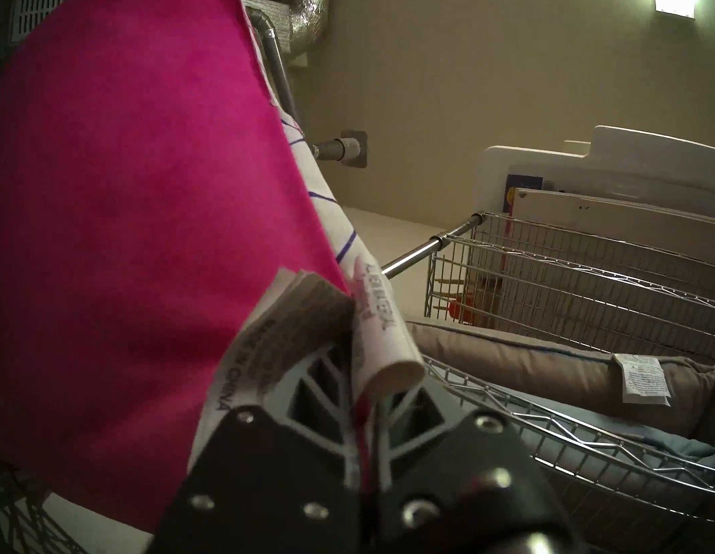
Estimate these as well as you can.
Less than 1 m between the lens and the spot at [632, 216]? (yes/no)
yes
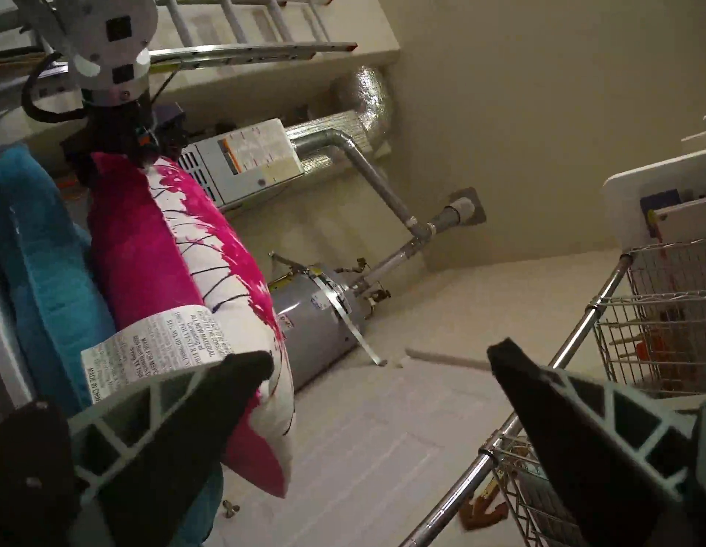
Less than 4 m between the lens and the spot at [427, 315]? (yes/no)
yes
